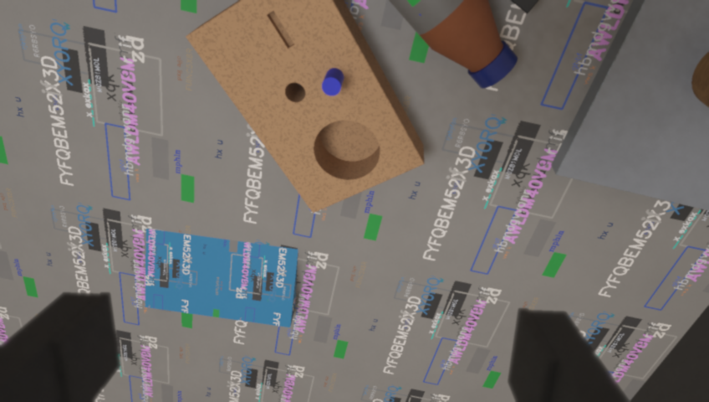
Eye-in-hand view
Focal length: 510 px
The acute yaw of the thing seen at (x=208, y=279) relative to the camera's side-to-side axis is 6 degrees.
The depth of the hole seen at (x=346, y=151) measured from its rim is 2.9 cm.
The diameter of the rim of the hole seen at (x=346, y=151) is 4.9 cm.
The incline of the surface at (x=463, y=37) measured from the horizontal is 17 degrees.
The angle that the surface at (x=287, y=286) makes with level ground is 18 degrees.
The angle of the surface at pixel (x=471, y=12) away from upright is 59 degrees.
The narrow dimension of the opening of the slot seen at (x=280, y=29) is 0.6 cm.
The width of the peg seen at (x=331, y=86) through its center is 1.2 cm.
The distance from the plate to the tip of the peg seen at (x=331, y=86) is 1.9 cm.
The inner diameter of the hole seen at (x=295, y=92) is 1.4 cm.
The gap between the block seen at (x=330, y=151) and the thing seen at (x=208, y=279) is 6.6 cm.
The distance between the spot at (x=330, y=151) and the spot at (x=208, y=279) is 18.0 cm.
